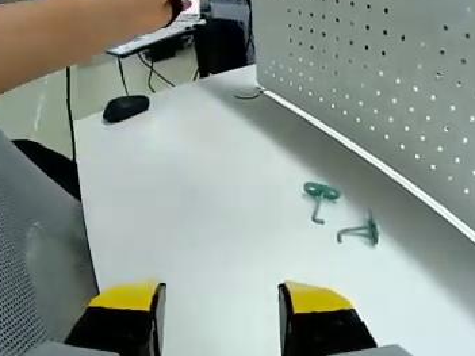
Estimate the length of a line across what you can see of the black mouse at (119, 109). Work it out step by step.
Real size ≈ 9.4 cm
Opposite edges: (103, 113), (148, 102)
Size in the image = √((148 - 103)² + (113 - 102)²) = 46 px
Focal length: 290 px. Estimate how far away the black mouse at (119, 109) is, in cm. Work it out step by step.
Distance from the camera = focal length · real size / size in the image = 290 · 9.4 / 46 = 59.3 cm
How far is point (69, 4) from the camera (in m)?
0.200
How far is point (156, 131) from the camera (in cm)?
49.4
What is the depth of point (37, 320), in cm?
17.4
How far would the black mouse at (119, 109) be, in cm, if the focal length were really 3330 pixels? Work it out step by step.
Distance from the camera = focal length · real size / size in the image = 3330 · 9.4 / 46 = 680.5 cm
